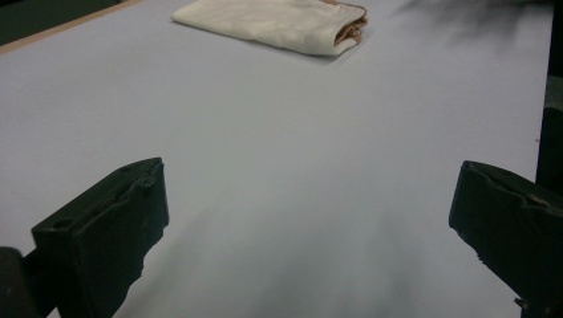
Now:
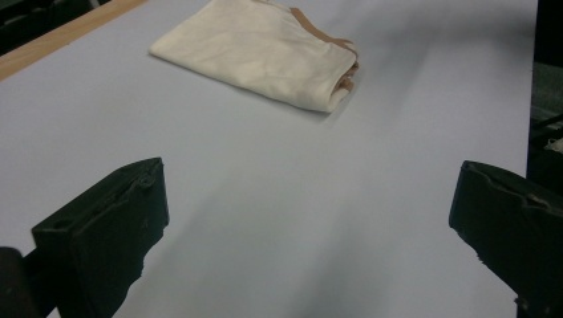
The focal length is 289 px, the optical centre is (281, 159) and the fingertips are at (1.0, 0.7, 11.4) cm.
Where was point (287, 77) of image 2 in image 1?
[296, 29]
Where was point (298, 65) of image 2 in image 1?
[308, 21]
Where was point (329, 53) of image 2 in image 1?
[339, 12]
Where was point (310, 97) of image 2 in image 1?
[316, 39]
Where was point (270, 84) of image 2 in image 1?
[279, 33]
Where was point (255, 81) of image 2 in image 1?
[266, 33]
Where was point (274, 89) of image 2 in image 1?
[282, 36]
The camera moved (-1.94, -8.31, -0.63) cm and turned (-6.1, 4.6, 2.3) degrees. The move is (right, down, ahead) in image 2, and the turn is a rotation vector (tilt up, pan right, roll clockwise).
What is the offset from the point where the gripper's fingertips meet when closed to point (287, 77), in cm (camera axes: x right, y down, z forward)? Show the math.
In image 1: (296, 29)
Lens distortion: small
With the camera's turn undone = (296, 29) rotated by (6.1, -4.6, -2.3) degrees = (267, -10)
Parallax in y = -10 - 77 = -87 px
Pixels from centre = -10 - 159 = -169 px
Depth = (focal length * move down - pixels from centre * move ahead) / parallax = (289 * (-8.31) - (-169) * (-0.63)) / (-87) = (-2401.59 - 106.47) / (-87) = -2508.06 / (-87) = 28.8 cm
Right of the camera = (x - centre x) * depth / focal length = (287 - 281) * 28.8 / 289 = 0.6 cm
Down from the camera = (y - centre y) * depth / focal length = (77 - 159) * 28.8 / 289 = -8.2 cm
Offset = (right, down, depth) - fingertips = (0.6, -8.2, 28.8) - (1.0, 0.7, 11.4) = (-0.4, -8.9, 17.4) cm
Between the fingers? no
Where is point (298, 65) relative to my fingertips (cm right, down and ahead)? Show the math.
In image 1: (308, 21)
Lens distortion: small
With the camera's turn undone = (308, 21) rotated by (6.1, -4.6, -2.3) degrees = (279, -19)
Parallax in y = -19 - 65 = -84 px
Pixels from centre = -19 - 159 = -178 px
Depth = (focal length * move down - pixels from centre * move ahead) / parallax = (289 * (-8.31) - (-178) * (-0.63)) / (-84) = (-2401.59 - 112.14) / (-84) = -2513.73 / (-84) = 29.9 cm
Right of the camera = (x - centre x) * depth / focal length = (298 - 281) * 29.9 / 289 = 1.8 cm
Down from the camera = (y - centre y) * depth / focal length = (65 - 159) * 29.9 / 289 = -9.7 cm
Offset = (right, down, depth) - fingertips = (1.8, -9.7, 29.9) - (1.0, 0.7, 11.4) = (0.8, -10.4, 18.5) cm
Between the fingers? no
